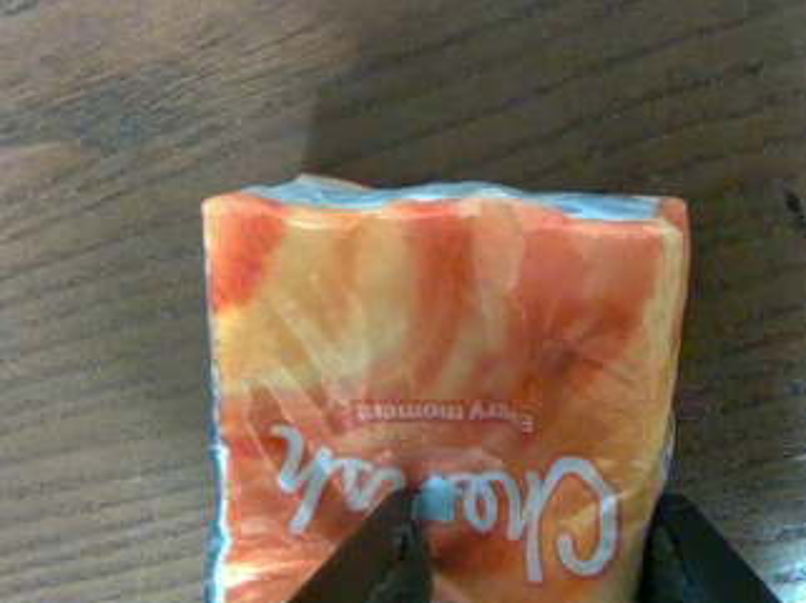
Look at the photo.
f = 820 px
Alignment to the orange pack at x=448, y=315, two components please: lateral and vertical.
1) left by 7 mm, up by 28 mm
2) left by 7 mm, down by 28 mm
1)
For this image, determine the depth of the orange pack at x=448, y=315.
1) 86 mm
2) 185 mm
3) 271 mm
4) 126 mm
1)
